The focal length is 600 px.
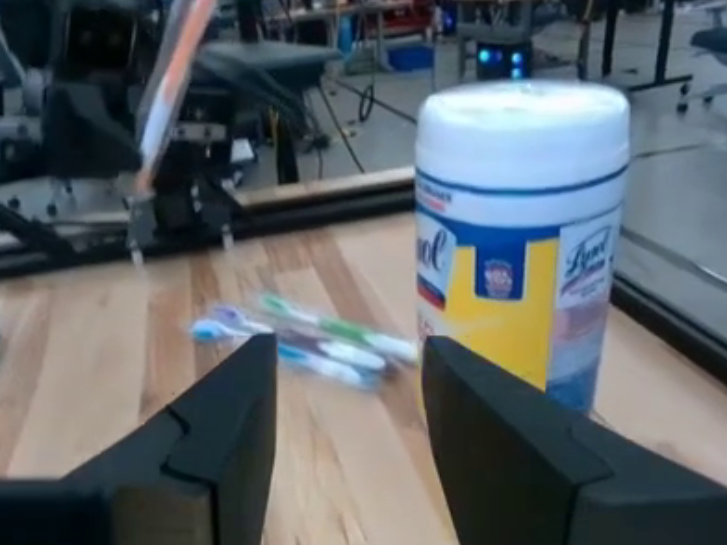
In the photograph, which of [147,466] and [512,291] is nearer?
[147,466]

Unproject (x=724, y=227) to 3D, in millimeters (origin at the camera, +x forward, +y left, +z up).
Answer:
(2768, -1534, 198)

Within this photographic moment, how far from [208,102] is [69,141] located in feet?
0.369

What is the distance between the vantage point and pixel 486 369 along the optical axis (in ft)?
0.303

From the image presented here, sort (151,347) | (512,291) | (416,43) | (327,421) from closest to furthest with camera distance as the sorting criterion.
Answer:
1. (512,291)
2. (327,421)
3. (151,347)
4. (416,43)

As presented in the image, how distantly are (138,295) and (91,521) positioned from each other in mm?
610

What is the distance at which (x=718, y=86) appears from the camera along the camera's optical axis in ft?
15.232

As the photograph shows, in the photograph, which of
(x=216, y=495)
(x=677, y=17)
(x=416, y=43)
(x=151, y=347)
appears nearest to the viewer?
(x=216, y=495)

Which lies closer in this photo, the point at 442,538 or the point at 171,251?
the point at 442,538

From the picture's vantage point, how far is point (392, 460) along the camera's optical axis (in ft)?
1.277

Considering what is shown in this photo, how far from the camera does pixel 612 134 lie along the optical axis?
0.991ft

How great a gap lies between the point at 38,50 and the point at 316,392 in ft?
1.030

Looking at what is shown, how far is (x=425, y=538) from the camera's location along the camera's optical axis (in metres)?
0.338

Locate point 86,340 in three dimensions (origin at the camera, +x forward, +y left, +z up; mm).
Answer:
(534, 257, -63)

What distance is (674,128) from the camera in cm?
411.1

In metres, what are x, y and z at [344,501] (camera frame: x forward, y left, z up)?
(0.361, 0.012, -0.135)

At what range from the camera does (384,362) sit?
1.540 feet

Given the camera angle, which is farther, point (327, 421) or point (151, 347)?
point (151, 347)

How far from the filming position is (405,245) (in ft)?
2.252

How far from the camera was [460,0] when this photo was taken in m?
5.622

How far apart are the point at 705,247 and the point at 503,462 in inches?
113.49

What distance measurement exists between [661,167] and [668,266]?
1.237 meters

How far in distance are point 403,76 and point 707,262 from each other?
4202mm
